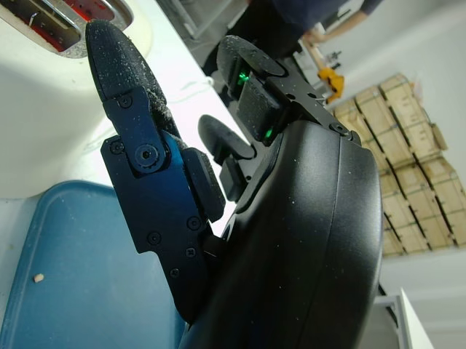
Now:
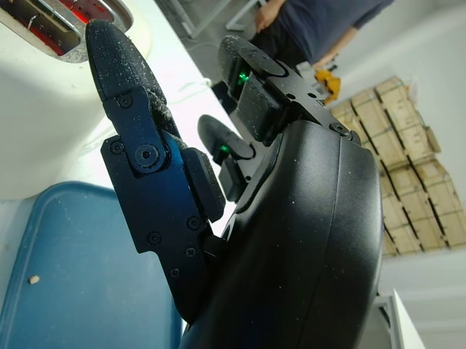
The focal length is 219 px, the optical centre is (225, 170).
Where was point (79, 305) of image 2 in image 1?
[83, 303]
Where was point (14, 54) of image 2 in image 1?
[15, 49]
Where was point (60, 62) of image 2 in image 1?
[61, 58]
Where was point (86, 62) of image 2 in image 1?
[86, 59]
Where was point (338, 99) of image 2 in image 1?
[342, 97]
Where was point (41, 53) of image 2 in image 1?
[41, 49]
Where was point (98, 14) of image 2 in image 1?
[99, 11]
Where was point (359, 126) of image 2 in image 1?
[363, 124]
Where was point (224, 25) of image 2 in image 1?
[226, 24]
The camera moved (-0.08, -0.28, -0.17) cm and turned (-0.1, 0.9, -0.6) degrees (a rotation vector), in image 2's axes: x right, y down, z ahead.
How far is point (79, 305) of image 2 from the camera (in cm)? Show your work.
Same point in image 1: (83, 303)
Lens distortion: small
Corrected for the turn = (83, 303) rotated by (0.1, -0.9, 0.6) degrees = (77, 302)
Shift in y = 302 - 305 = -3 px, too small to triangulate
Depth by eye ≈ 19.8 cm
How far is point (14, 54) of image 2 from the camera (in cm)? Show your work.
Same point in image 1: (15, 49)
Lens distortion: too large to triangulate
Depth by eye ≈ 8.7 cm
